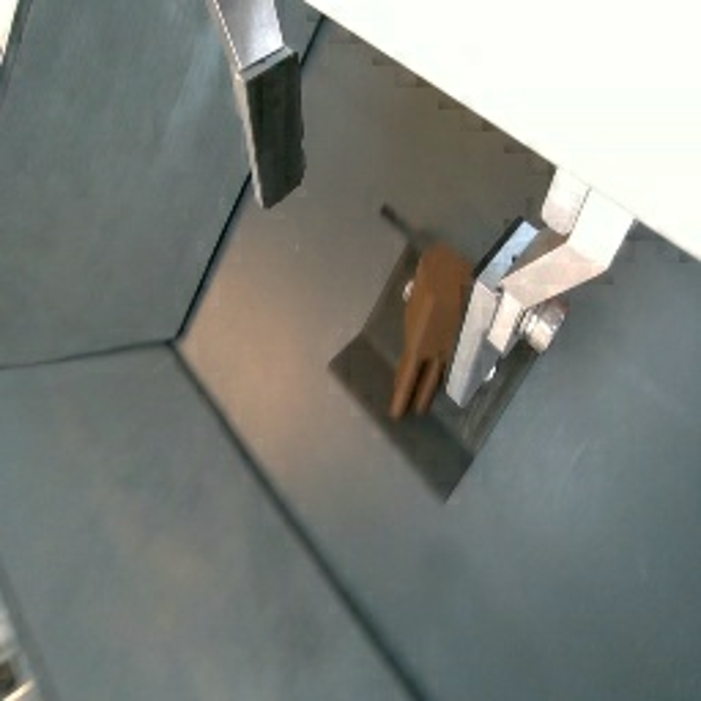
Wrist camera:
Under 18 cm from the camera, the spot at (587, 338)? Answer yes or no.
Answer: no
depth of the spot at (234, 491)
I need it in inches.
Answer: Estimated at 15.8 in.
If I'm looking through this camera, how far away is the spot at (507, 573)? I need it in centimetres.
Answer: Depth: 31.8 cm.
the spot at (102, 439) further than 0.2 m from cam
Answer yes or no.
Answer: yes
